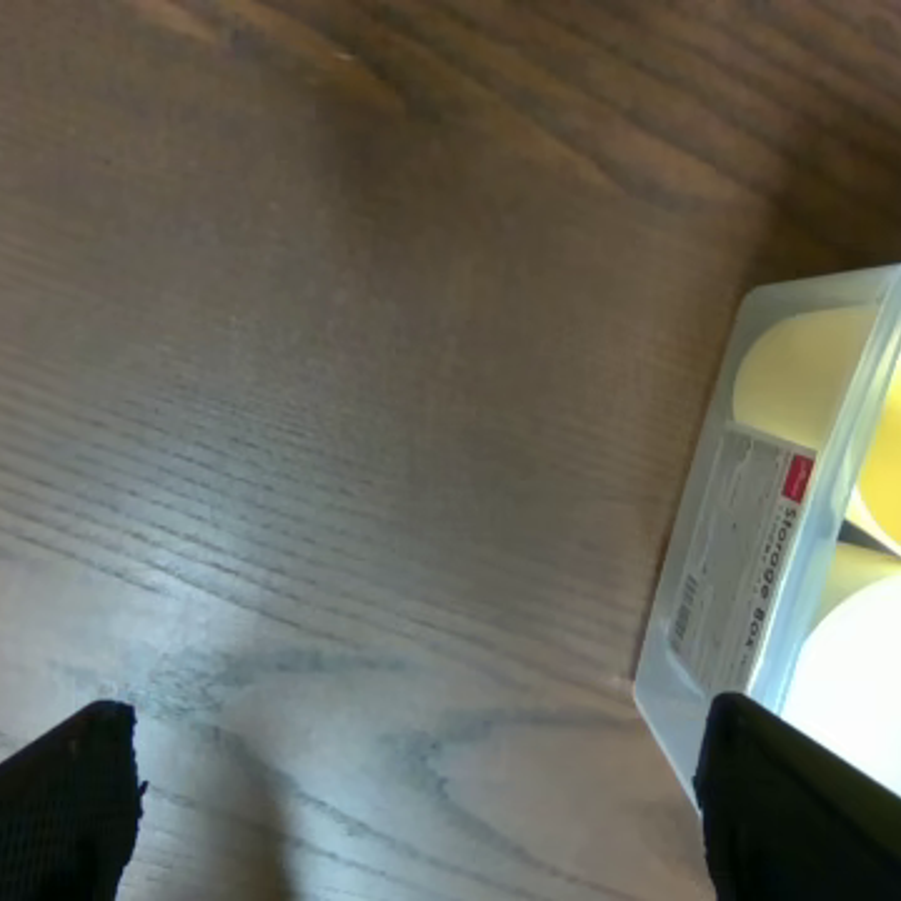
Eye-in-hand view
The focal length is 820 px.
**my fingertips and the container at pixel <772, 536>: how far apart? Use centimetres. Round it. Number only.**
16

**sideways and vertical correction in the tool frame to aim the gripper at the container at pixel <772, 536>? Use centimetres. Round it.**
10 right and 4 down

